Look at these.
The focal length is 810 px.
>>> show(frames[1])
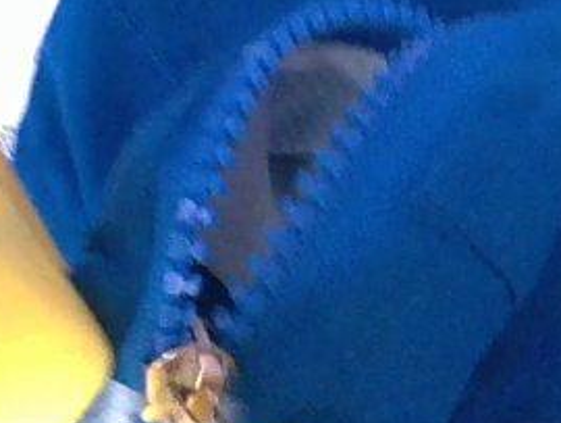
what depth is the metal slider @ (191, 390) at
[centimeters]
I'd say 8.7 centimetres.
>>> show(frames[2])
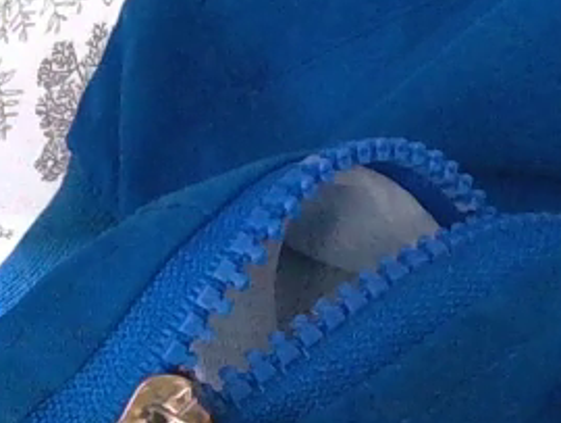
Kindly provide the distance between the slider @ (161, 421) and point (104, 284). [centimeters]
~1.8 centimetres
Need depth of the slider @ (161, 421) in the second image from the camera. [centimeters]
It's 8.8 centimetres away.
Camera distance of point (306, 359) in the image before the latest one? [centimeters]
9.5 centimetres.
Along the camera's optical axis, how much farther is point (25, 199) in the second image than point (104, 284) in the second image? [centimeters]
by 15.0 centimetres
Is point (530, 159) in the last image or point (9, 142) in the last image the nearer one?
It's point (530, 159) in the last image.
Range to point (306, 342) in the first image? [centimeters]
Its depth is about 9.5 centimetres.
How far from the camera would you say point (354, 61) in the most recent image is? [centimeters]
Close to 17.0 centimetres.
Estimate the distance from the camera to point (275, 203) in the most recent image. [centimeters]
I'd estimate 9.7 centimetres.
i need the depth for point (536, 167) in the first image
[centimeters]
About 11.0 centimetres.
